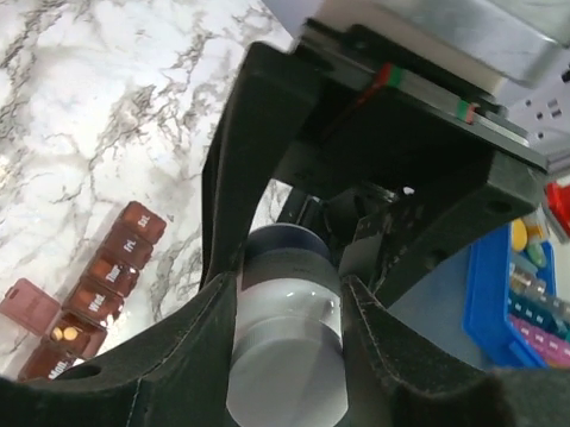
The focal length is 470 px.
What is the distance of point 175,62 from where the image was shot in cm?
55.7

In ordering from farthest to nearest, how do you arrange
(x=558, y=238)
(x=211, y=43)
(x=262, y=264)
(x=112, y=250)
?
(x=558, y=238) → (x=211, y=43) → (x=112, y=250) → (x=262, y=264)

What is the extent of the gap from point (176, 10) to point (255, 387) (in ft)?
1.830

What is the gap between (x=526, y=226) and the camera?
948 millimetres

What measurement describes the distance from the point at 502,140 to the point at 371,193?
8.4 cm

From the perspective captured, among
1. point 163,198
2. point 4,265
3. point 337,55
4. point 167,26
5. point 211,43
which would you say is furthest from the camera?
point 211,43

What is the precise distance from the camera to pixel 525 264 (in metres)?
0.904

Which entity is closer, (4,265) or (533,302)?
(4,265)

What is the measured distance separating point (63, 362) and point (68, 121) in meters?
0.218

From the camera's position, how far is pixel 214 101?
0.578 meters

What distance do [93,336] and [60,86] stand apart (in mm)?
235

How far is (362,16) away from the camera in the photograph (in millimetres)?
127

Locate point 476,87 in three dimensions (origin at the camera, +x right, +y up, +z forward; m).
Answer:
(0.056, 0.037, 0.135)

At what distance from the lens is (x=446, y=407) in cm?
4.2

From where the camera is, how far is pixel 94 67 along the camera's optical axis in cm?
47.7

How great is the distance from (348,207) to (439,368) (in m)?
0.537

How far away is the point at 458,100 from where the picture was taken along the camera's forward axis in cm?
13.5

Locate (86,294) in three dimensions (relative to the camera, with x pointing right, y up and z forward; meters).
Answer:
(-0.156, -0.064, 0.372)

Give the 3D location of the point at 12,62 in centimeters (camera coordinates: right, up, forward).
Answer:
(-23.9, 13.3, 42.2)

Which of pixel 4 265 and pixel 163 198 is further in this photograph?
pixel 163 198

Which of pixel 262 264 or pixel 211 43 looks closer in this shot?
pixel 262 264

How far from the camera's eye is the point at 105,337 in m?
0.372
